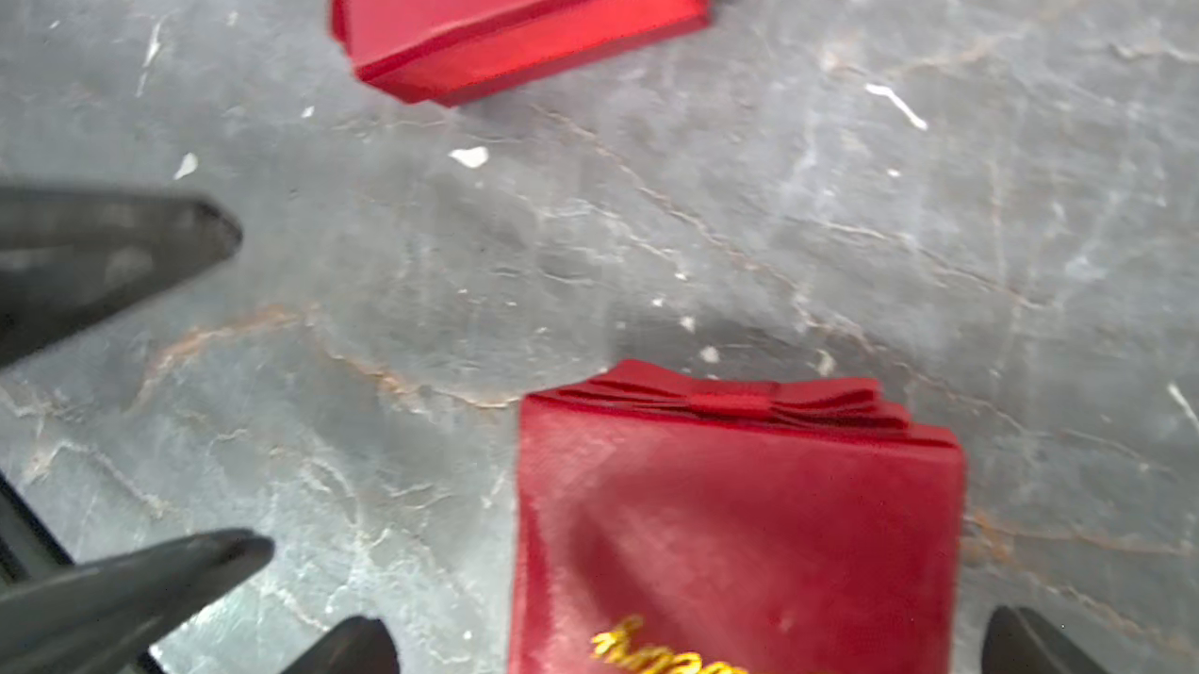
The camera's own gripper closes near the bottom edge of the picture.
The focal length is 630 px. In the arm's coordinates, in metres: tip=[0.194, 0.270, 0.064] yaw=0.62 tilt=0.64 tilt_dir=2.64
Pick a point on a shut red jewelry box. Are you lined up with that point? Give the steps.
Shut red jewelry box: at (732, 603)
Where the gripper would land if lowered straight down: (725, 600)
Gap right in the picture ≈ 0.001 m
Gap up in the picture ≈ -0.001 m
Picture right, in the arm's axes = (cos(yaw), sin(yaw)) = (cos(0.62), sin(0.62)) = (0.814, 0.581)
Picture up, in the arm's axes = (-sin(yaw), cos(yaw)) = (-0.581, 0.814)
Move = gap right * picture right + gap up * picture up = 0.001 * (0.814, 0.581) + (-0.001) * (-0.581, 0.814) = (0.001, 0.000) m
Goal = tip + move = (0.194, 0.270) + (0.001, 0.000) = (0.195, 0.270) m
Distance to move = sqrt(0.001^2 + 0.000^2) = 0.001 m
Lined up (within 0.02 m)? 0.001 < 0.02, so yes
